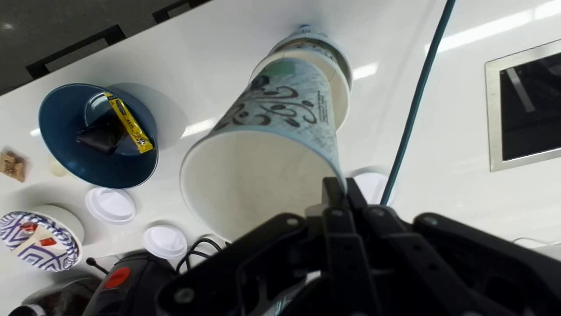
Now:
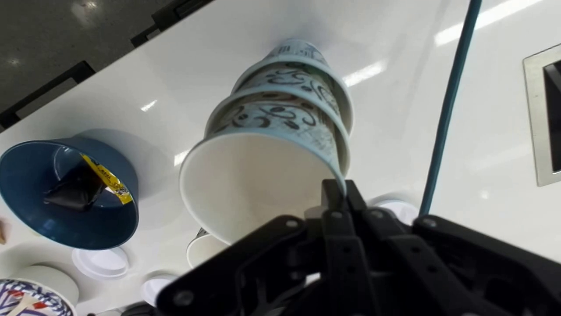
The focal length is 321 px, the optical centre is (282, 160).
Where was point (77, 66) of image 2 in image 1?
[110, 29]
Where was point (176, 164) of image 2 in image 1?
[192, 122]
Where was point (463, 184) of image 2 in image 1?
[430, 165]
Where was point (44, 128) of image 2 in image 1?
[81, 78]
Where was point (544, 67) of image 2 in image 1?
[501, 71]
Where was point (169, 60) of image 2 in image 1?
[200, 30]
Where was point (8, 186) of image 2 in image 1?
[46, 122]
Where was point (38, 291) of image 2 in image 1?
[52, 225]
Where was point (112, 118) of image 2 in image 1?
[143, 75]
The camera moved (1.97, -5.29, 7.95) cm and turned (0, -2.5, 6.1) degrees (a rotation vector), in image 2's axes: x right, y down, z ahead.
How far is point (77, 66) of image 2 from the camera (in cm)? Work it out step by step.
Same point in image 1: (110, 29)
Lens distortion: small
With the camera's turn undone = (110, 29) rotated by (0, 2.5, -6.1) degrees = (115, 50)
Parallax in x = 115 − 77 = 38 px
Pixels from centre = 115 − 282 = -167 px
Depth = (focal length × move right − pixels from centre × move ahead) ÷ parallax = (321 × 1.97 − (-167) × 7.95) ÷ 38 = (632.37 − (-1327.65)) ÷ 38 = 1960.02 ÷ 38 = 51.6 cm
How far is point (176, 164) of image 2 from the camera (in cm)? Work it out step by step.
Same point in image 1: (192, 122)
Lens distortion: small
With the camera's turn undone = (192, 122) rotated by (0, 2.5, -6.1) degrees = (203, 131)
Parallax in y = 131 − 164 = -33 px
Pixels from centre = 131 − 160 = -29 px
Depth = (focal length × move down − pixels from centre × move ahead) ÷ parallax = (321 × (-5.29) − (-29) × 7.95) ÷ (-33) = (-1698.09 − (-230.55)) ÷ (-33) = -1467.54 ÷ (-33) = 44.5 cm
